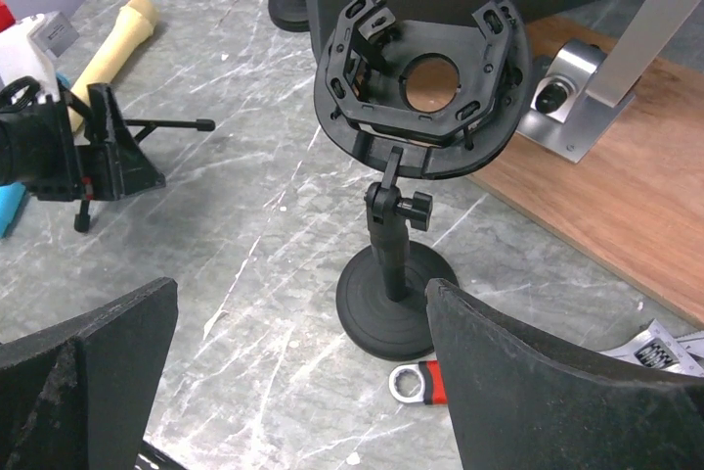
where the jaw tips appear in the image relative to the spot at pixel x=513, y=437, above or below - Above.
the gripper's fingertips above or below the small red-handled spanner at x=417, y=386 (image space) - Above.
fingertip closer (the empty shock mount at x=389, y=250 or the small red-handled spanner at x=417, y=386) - The empty shock mount.
